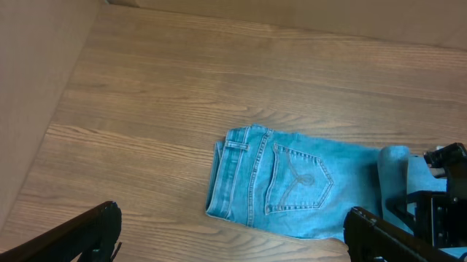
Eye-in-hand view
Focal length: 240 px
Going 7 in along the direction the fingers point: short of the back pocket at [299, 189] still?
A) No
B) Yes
B)
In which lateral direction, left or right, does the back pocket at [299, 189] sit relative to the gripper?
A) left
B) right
B)
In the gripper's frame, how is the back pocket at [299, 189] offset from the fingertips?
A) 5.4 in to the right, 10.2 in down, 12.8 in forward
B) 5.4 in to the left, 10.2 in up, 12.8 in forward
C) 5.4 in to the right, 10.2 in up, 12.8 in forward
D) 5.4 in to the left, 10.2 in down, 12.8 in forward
A)
